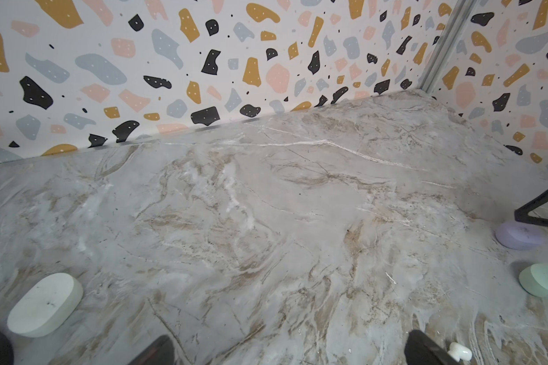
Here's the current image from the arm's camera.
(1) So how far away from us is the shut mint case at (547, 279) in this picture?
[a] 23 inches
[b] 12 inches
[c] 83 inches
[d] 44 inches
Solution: [b] 12 inches
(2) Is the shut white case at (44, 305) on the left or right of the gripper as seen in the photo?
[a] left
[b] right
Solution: [a] left
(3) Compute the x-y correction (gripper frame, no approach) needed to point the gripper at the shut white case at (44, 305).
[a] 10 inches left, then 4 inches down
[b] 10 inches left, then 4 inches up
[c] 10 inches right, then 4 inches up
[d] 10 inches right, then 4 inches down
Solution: [a] 10 inches left, then 4 inches down
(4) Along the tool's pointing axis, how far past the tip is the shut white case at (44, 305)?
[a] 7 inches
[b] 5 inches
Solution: [b] 5 inches
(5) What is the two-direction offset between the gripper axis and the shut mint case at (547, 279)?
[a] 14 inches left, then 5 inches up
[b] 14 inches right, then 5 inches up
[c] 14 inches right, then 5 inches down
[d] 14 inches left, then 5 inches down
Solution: [c] 14 inches right, then 5 inches down
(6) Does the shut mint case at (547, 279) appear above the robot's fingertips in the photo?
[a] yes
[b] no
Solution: [a] yes
